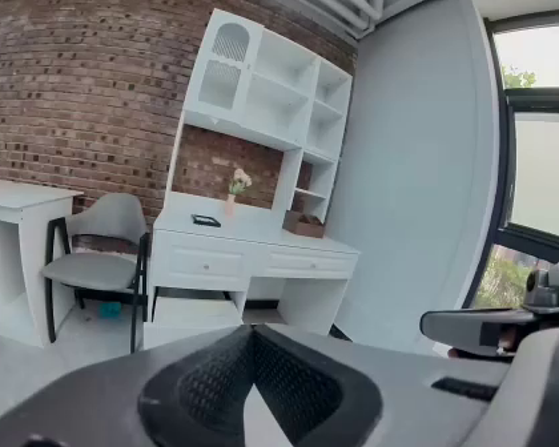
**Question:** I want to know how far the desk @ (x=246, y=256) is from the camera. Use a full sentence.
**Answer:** Measured from the camera, the desk @ (x=246, y=256) is 77.3 cm away.

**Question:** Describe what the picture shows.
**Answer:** A white desk with a hutch of shelves stands against a brick wall, with a grey chair to its left, a window on the right and a dark gripper in the foreground.

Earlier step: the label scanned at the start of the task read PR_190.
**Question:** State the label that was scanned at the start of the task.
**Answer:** PR_190

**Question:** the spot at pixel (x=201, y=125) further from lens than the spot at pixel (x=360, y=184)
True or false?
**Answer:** false

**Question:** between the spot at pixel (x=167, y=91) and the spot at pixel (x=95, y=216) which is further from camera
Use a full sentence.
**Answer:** Ranking the spot at pixel (x=167, y=91) and the spot at pixel (x=95, y=216) by depth, the farther comes out as the spot at pixel (x=167, y=91).

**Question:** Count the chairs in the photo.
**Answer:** There is one chair.

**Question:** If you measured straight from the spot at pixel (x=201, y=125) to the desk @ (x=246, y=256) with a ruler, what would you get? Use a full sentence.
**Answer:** The distance from the spot at pixel (x=201, y=125) to the desk @ (x=246, y=256) is 84.5 cm.

